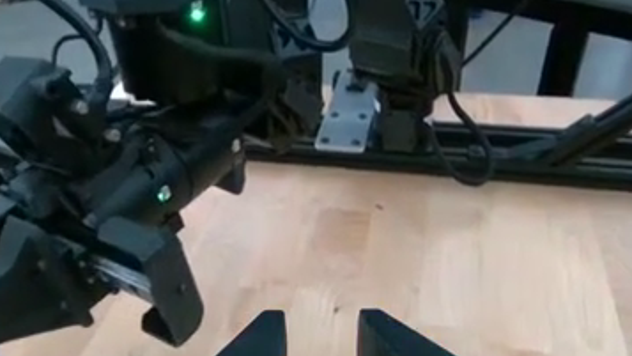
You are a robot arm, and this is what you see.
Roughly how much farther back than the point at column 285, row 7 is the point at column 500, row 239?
Approx. 13.8 centimeters.
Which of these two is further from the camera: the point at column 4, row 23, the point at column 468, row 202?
The point at column 4, row 23.
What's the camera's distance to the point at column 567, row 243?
Approx. 48.0 centimeters.
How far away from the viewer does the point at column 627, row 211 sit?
Approx. 51.2 centimeters.
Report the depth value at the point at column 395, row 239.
Approx. 48.8 centimeters.
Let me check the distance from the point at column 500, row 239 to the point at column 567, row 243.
Approx. 5.2 centimeters.
